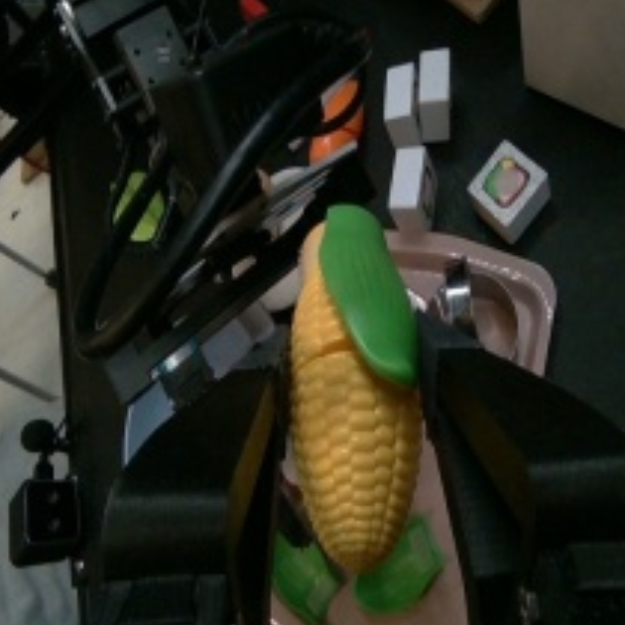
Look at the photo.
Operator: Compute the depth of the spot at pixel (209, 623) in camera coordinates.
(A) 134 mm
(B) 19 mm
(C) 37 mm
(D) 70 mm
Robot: D
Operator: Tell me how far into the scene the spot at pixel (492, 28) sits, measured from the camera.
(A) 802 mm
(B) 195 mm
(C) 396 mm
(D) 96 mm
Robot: C
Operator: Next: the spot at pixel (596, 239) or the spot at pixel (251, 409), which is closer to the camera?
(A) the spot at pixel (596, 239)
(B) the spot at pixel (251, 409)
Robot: B
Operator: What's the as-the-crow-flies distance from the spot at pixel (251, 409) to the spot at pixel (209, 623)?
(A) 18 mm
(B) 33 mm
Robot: B
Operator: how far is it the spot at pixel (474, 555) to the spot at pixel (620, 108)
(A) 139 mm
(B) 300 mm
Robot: B
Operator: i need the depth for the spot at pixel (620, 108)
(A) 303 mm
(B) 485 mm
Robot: A
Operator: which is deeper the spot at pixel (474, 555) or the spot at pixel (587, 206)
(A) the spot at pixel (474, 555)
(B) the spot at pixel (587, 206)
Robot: B
